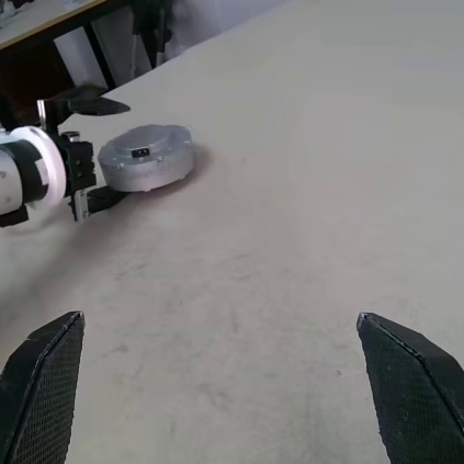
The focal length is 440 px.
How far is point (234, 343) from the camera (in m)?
0.243
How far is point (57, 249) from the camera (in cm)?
38.4
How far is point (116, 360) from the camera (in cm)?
26.0
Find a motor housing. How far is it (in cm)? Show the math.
Position in the image: (147, 159)
Edge pixels: (102, 173), (192, 142)
Size in the image = √((192 - 102)² + (173 - 142)²) = 95 px
Physical size ≈ 8.4 cm
Depth = focal length · physical size / size in the image = 440 · 8.4 / 95 = 38.9 cm
